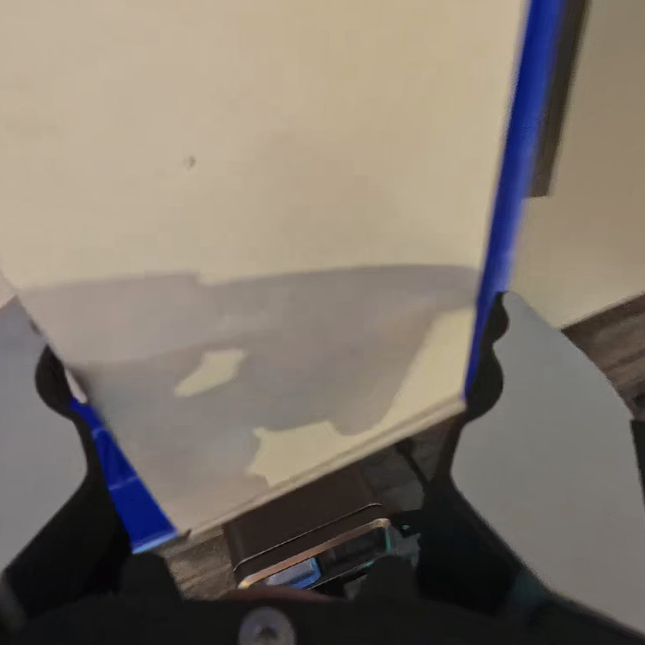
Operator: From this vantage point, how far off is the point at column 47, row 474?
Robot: approximately 6.7 centimetres
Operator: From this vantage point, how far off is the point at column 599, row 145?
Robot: approximately 27.4 centimetres
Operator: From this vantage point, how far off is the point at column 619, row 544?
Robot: approximately 6.7 centimetres
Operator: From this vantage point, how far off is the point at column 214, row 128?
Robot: approximately 7.6 centimetres
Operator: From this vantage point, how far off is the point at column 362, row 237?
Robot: approximately 10.5 centimetres
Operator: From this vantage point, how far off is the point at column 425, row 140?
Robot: approximately 9.7 centimetres
